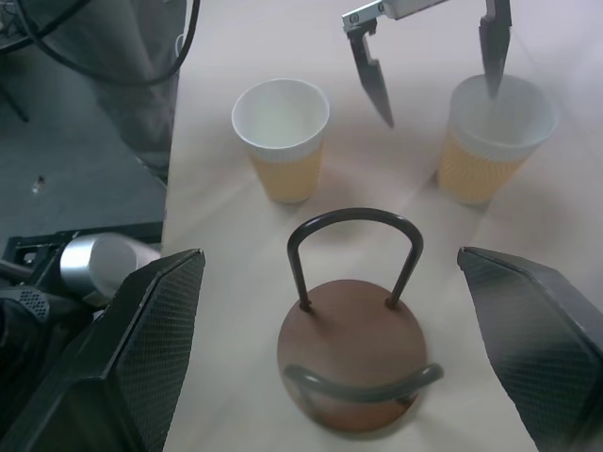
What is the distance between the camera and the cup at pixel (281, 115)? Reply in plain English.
The cup at pixel (281, 115) lies at roughly 30 centimeters from the camera.
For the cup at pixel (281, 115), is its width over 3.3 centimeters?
yes
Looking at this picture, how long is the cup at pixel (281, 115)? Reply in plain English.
Taking its longest dimension, the cup at pixel (281, 115) measures about 9 centimeters.
